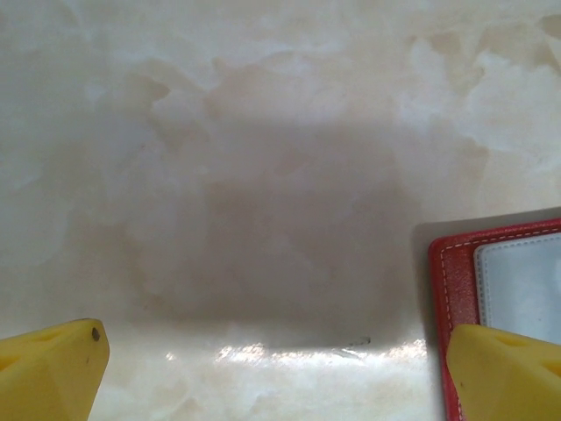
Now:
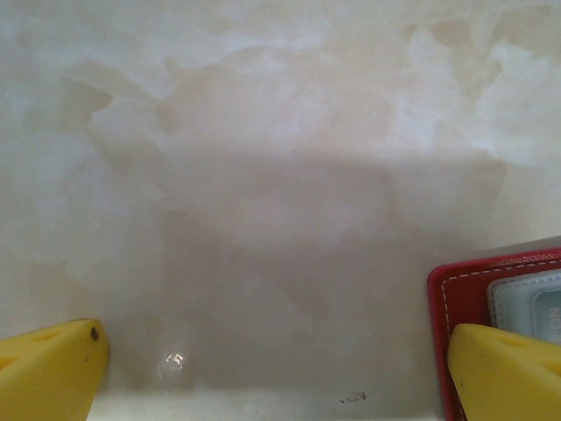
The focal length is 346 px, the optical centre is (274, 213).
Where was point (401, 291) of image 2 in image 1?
[402, 253]
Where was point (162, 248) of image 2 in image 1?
[206, 214]
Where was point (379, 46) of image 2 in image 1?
[387, 53]
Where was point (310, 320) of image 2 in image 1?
[327, 276]
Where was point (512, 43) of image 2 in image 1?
[493, 52]
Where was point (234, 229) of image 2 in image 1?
[266, 199]
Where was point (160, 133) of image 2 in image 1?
[208, 119]
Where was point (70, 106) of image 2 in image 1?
[135, 96]
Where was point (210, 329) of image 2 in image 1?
[244, 282]
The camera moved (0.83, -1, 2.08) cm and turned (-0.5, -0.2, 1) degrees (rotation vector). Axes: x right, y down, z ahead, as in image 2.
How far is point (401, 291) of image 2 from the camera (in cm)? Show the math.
Match in image 1: (402, 253)
Lens distortion: small
Without the rotation = (402, 253) rotated by (0.5, 0.2, -1) degrees = (404, 248)
Parallax in y = 248 - 291 = -43 px
Pixels from centre = 248 - 213 = 35 px
Depth = (focal length · move down - pixels from centre · move ahead) / parallax = (346 · (-1) - 35 · 2.08) / (-43) = (-346 - 72.8) / (-43) = -418.8 / (-43) = 9.7 cm
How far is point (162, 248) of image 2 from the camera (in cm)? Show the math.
Match in image 1: (206, 214)
Lens distortion: small
Without the rotation = (206, 214) rotated by (0.5, 0.2, -1) degrees = (207, 212)
Parallax in x = 207 - 162 = 45 px
Pixels from centre = 207 - 274 = -67 px
Depth = (focal length · move right - pixels from centre · move ahead) / parallax = (346 · 0.83 - (-67) · 2.08) / 45 = (287.18 - (-139.36)) / 45 = 426.54 / 45 = 9.5 cm
